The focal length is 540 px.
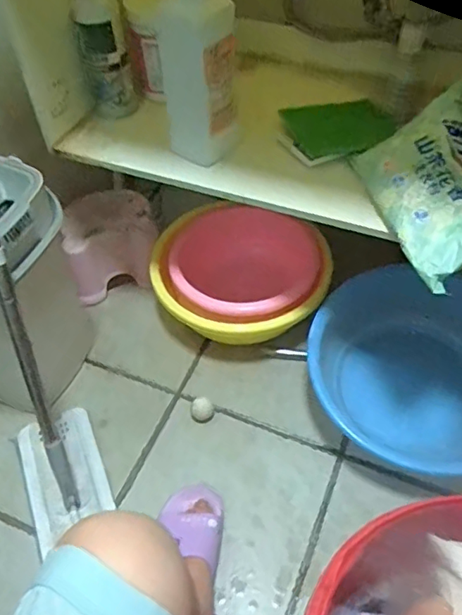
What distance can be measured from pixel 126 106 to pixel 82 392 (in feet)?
1.627

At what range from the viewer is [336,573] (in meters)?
0.449

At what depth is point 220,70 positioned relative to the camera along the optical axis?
697 millimetres

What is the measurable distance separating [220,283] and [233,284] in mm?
35

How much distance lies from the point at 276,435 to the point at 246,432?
52mm

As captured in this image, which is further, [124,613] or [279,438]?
[279,438]

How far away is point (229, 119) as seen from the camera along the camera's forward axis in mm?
747

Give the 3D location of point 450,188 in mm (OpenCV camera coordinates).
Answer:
(263, -142, 649)

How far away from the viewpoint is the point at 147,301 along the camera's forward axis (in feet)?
3.607

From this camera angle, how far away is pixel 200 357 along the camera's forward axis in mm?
1016

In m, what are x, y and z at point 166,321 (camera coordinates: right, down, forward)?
(-0.128, 0.028, 1.071)

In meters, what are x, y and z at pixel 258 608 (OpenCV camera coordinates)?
(0.040, 0.428, 0.753)

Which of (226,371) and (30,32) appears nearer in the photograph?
(30,32)

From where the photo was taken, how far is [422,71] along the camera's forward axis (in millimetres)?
805

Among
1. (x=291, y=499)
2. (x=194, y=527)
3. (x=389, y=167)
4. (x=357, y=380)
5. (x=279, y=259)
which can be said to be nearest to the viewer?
(x=389, y=167)

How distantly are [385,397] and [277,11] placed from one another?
0.705 m

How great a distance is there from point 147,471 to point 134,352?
9.65 inches

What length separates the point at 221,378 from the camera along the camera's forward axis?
98.8 centimetres

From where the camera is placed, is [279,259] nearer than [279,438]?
No

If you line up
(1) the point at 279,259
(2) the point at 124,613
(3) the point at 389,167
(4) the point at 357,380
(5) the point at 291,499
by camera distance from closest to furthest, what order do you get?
(2) the point at 124,613
(3) the point at 389,167
(5) the point at 291,499
(4) the point at 357,380
(1) the point at 279,259

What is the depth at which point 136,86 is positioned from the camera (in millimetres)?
843

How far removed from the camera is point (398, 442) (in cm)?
83.2

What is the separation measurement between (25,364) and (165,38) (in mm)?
465
